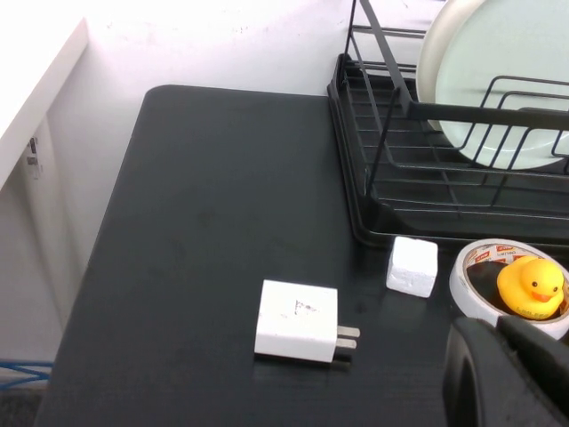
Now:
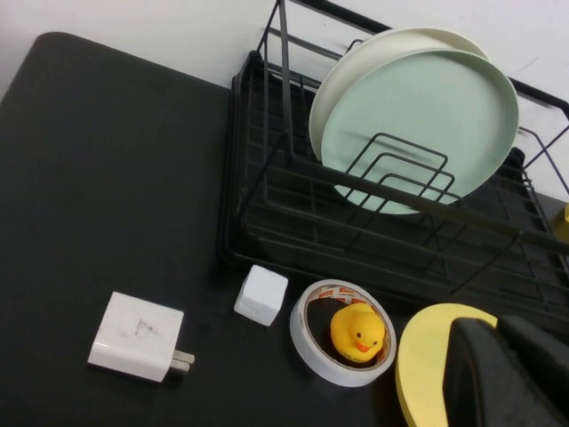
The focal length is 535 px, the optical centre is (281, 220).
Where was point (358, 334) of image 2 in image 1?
[534, 283]
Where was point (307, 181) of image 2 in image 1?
[428, 155]
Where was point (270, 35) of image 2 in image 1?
[355, 32]
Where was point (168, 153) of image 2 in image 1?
[282, 160]
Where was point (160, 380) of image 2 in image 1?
[329, 359]
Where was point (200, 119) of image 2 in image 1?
[305, 127]
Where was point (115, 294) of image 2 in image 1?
[266, 282]
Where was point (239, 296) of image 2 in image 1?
[389, 270]
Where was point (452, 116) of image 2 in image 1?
out of view
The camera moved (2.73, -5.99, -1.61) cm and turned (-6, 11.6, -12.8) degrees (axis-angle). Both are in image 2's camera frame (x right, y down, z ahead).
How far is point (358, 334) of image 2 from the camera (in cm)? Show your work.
In image 1: (534, 283)
Lens distortion: small
Corrected for the turn = (534, 283) rotated by (6, -11.6, 12.8) degrees = (398, 263)
Shift in y = 263 - 334 = -71 px
Pixels from centre = 263 - 220 = 43 px
Depth = (focal length * move down - pixels from centre * move ahead) / shift = (535 * (-5.99) - 43 * (-1.61)) / (-71) = (-3204.65 - (-69.23)) / (-71) = -3135.42 / (-71) = 44.2 cm
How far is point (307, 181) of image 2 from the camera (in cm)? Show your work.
In image 1: (428, 155)
Lens distortion: small
Corrected for the turn = (428, 155) rotated by (6, -11.6, 12.8) degrees = (335, 123)
Shift in y = 123 - 181 = -58 px
Pixels from centre = 123 - 220 = -97 px
Depth = (focal length * move down - pixels from centre * move ahead) / shift = (535 * (-5.99) - (-97) * (-1.61)) / (-58) = (-3204.65 - 156.17) / (-58) = -3360.82 / (-58) = 57.9 cm
